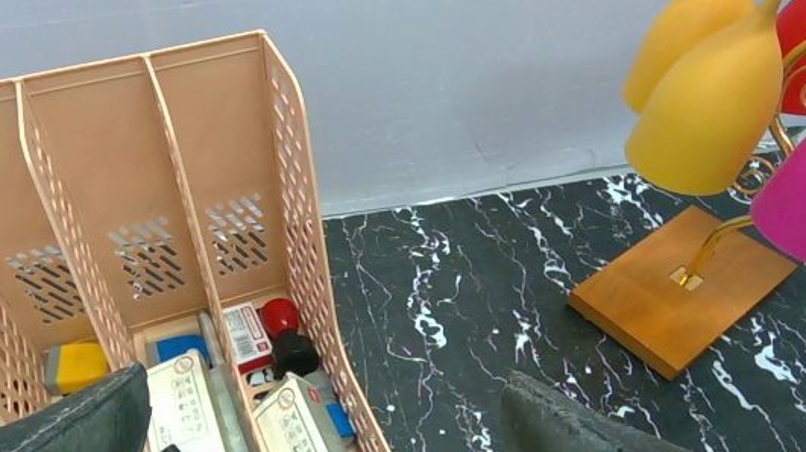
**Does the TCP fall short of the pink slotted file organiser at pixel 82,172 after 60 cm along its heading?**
no

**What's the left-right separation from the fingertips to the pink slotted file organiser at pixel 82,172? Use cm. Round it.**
18 cm to the left, more or less.

